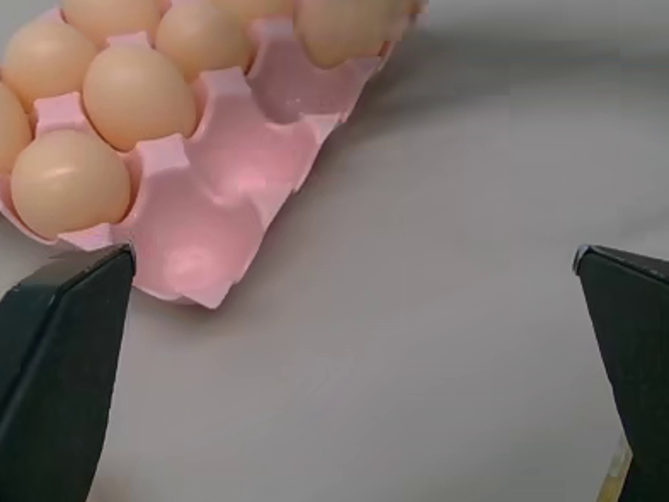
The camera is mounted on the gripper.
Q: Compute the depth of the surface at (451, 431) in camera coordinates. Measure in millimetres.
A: Somewhere near 218 mm.
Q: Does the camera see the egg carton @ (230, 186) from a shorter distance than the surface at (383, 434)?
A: No.
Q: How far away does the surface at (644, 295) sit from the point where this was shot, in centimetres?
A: About 8.8 cm.
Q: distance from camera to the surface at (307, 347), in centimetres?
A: Close to 22.8 cm.
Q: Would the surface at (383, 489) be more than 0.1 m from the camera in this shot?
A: Yes.
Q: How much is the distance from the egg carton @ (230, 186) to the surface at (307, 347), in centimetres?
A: About 6.9 cm, straight-line.
